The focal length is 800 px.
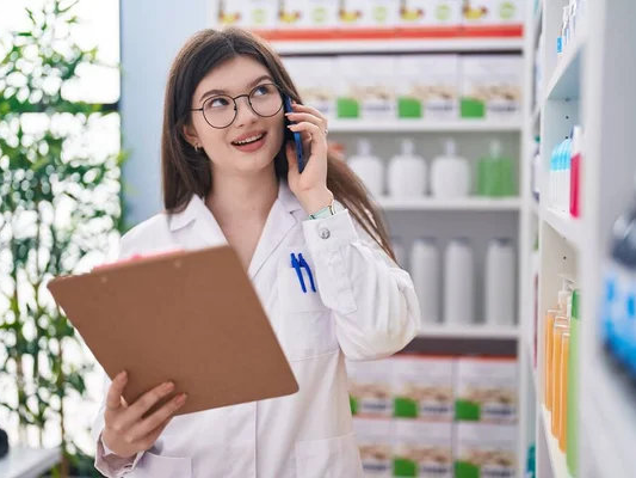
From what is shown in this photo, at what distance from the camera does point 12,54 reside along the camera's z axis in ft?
9.95

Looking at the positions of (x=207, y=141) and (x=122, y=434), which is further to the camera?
(x=207, y=141)

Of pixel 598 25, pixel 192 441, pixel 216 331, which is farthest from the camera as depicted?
pixel 192 441

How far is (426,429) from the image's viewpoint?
3.21 meters

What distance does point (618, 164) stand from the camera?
31.0 inches

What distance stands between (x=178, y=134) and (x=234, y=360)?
71 centimetres

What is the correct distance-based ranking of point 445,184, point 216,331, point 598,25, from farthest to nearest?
point 445,184 > point 216,331 > point 598,25

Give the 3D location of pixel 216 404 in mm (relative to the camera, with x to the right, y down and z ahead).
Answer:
(-171, 278, 1341)

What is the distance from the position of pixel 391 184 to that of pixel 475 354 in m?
0.89

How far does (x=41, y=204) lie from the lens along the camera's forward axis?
3614 millimetres

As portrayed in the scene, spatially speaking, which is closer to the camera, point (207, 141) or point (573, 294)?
point (573, 294)

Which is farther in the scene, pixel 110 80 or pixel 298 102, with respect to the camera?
pixel 110 80

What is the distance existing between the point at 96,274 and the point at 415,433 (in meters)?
2.32

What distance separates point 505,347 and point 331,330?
206cm

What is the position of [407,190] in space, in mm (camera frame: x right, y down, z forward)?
(364, -197, 3255)

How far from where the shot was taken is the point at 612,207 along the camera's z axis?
80 centimetres

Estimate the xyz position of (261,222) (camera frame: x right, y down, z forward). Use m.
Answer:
(-0.13, -0.04, 1.82)

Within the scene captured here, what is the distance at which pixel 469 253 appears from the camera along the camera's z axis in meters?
3.25

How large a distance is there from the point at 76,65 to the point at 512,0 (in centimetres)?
175

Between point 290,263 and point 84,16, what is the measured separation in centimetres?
280

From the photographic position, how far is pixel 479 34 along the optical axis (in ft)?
10.4

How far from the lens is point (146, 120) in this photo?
154 inches

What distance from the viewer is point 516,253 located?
3510 mm
